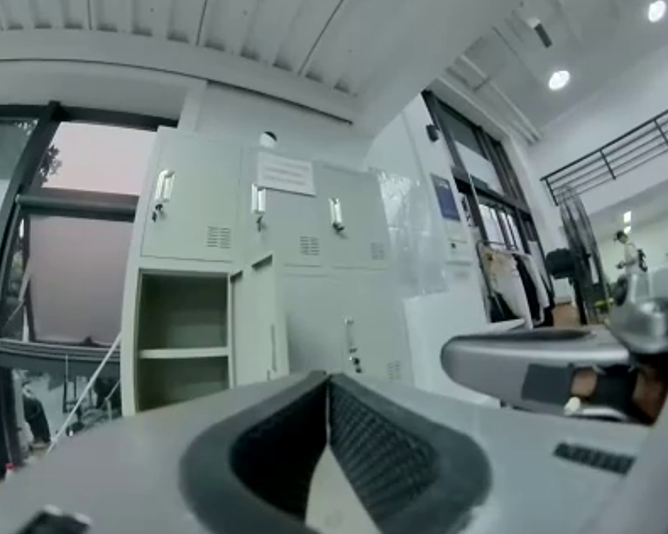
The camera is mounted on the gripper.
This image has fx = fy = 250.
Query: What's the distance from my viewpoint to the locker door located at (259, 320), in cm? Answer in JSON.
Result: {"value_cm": 54}
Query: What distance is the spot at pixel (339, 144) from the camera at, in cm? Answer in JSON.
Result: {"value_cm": 169}
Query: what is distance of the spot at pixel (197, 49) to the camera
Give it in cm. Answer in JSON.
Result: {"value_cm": 117}
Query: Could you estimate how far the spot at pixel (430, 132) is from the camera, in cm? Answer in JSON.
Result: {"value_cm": 241}
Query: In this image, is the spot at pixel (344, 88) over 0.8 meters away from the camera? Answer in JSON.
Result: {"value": true}
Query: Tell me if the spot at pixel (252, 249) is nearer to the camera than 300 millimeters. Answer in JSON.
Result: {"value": false}
